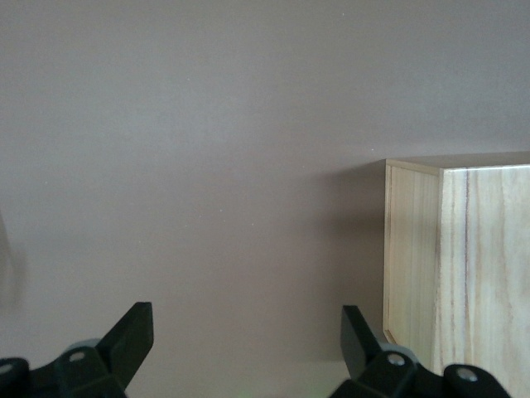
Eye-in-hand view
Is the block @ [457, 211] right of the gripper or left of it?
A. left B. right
B.
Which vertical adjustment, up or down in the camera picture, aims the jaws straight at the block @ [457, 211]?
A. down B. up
B.
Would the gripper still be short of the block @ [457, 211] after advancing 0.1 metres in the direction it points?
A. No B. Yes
B.
